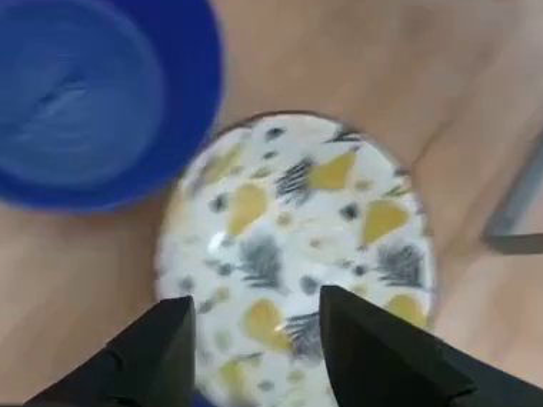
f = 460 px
| the surface at (213, 153) camera depth (mm) | 178 |
| farthest of the surface at (347, 29) and the surface at (77, 334) | surface at (347, 29) |
| closer to viewer the surface at (300, 204) vs the surface at (407, 334) | surface at (407, 334) |
